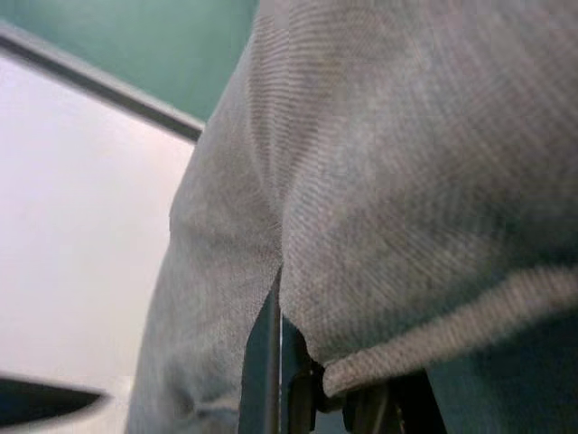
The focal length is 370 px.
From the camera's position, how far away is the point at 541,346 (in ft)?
0.243

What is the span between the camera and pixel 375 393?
6.1 cm

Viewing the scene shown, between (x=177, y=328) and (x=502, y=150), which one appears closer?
(x=502, y=150)

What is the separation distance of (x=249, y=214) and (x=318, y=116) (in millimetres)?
57

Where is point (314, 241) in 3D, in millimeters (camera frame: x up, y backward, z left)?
(-5, -62, -4)

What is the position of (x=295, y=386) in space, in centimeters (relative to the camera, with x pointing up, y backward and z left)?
(-3.0, -6.3, -0.1)

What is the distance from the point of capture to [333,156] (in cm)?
6.2

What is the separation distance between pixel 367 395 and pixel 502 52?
58 millimetres

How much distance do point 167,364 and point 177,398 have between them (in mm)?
14

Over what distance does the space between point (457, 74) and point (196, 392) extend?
0.446ft

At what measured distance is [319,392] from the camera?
0.218 feet

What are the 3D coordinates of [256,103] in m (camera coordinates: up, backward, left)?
(0.024, -0.080, 0.007)

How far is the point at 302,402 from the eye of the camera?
6.3cm

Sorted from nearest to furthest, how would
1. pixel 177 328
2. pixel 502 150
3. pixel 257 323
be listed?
pixel 502 150, pixel 257 323, pixel 177 328

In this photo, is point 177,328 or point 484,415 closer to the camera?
point 484,415

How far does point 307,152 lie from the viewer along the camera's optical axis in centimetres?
6.8

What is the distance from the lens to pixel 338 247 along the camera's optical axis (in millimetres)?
60

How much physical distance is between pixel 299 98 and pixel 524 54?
0.036 meters

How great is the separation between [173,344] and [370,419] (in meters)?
0.100

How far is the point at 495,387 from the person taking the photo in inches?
3.34

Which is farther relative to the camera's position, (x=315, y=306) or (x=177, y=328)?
(x=177, y=328)

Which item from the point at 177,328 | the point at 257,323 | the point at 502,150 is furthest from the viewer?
the point at 177,328

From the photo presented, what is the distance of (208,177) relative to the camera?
0.130 m
